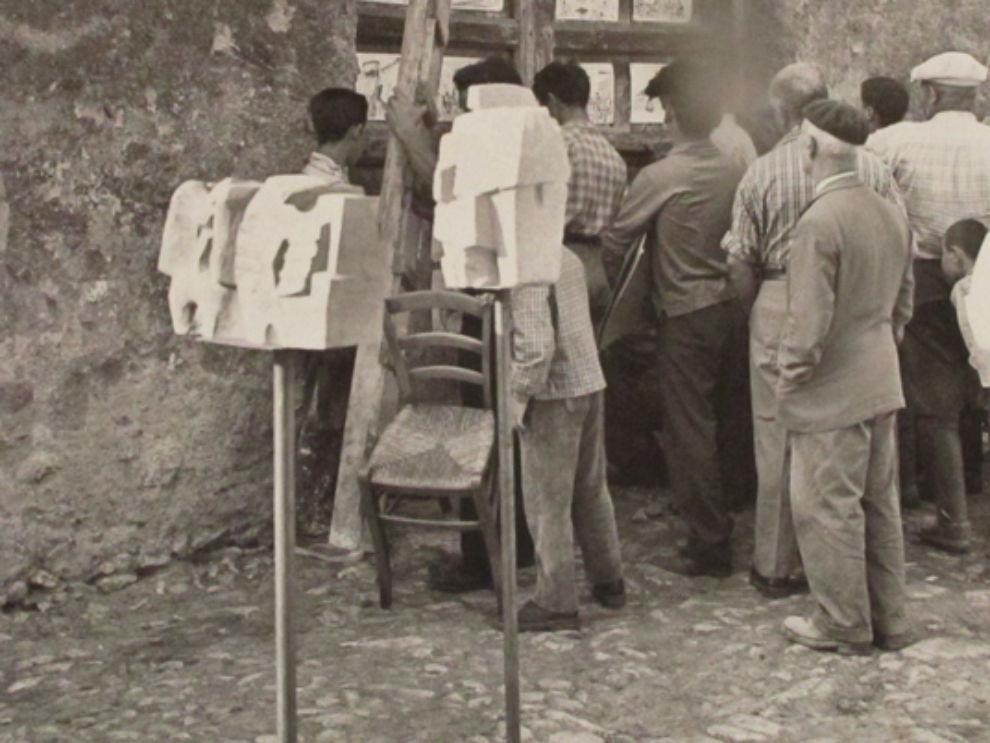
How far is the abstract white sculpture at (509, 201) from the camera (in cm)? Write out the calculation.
Edge pixels: (506, 86), (494, 291)
True size ≈ 39.7 cm
Size in pixels = sqrt((506 - 494)^2 + (291 - 86)^2) = 205 px
Focal length ≈ 1490 px
Distance from the camera = focal length * true size / size in pixels = 1490 * 39.7 / 205 = 288.6 cm
